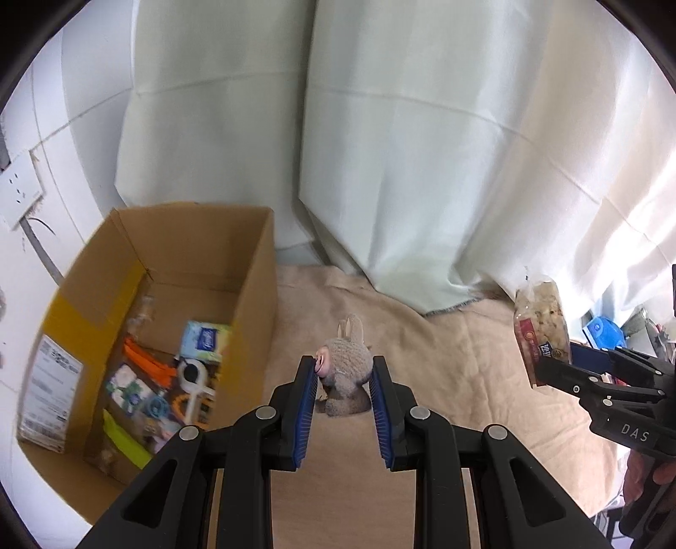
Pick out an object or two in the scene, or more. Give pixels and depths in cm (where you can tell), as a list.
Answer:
- grey plush bunny (347, 372): 11.3 cm
- open cardboard box (254, 296)
- pale curtain (380, 169): 29.5 cm
- beige cloth (465, 401): 33.1 cm

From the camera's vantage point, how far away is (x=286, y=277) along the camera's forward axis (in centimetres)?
41.9

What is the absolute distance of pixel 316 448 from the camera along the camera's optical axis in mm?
278

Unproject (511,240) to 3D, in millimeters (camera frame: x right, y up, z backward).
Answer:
(275, 83, -348)

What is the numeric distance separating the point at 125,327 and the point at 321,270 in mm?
328

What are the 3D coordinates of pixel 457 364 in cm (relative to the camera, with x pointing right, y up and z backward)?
(18.4, -11.5, -36.9)

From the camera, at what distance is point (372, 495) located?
0.246 meters

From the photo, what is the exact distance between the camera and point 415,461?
6.5 centimetres

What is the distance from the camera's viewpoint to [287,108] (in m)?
0.204

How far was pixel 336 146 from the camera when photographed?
244mm

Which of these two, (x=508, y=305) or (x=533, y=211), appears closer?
(x=533, y=211)

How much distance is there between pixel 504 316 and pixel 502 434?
46.3cm

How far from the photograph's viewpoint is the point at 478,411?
322mm

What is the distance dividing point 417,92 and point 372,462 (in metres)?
0.446

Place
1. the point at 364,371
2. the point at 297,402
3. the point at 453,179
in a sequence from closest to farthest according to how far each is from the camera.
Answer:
the point at 297,402 < the point at 364,371 < the point at 453,179

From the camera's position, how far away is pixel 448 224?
37.8 cm

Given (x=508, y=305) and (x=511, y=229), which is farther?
(x=508, y=305)

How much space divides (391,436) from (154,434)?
0.321m
